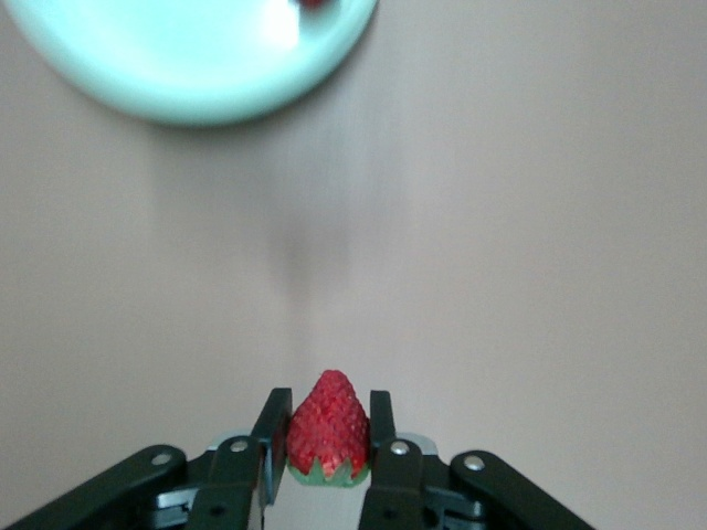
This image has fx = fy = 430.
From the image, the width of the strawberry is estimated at 2.6 cm.
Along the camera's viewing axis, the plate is 22.7 cm out.
